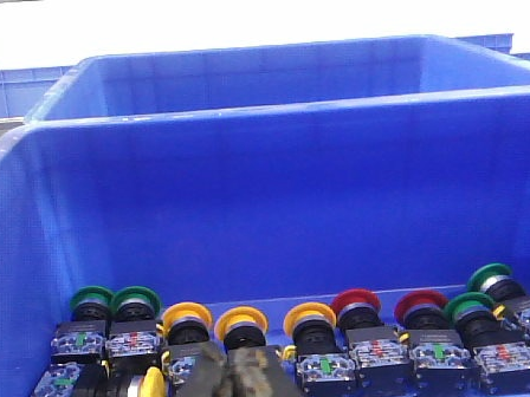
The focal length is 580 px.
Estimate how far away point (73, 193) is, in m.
0.424
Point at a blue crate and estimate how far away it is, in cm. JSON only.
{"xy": [150, 83], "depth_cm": 69.1}
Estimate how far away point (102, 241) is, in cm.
44.3
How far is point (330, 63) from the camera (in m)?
0.689
